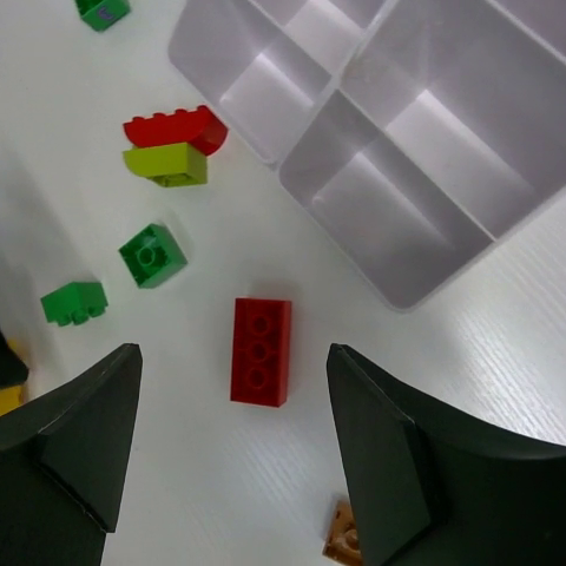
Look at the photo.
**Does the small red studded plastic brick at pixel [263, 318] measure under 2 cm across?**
No

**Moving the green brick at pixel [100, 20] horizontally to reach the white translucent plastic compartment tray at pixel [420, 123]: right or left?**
Right

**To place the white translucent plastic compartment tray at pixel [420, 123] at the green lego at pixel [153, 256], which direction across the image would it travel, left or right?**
Left

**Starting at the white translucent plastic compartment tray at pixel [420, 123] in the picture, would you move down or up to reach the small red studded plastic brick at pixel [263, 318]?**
Down

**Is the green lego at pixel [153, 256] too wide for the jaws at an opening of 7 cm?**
No

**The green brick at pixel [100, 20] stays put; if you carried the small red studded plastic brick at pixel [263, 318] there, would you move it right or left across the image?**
Left

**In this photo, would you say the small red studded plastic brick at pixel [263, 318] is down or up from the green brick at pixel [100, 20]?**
Down

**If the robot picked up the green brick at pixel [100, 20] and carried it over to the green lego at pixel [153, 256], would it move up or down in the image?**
Down

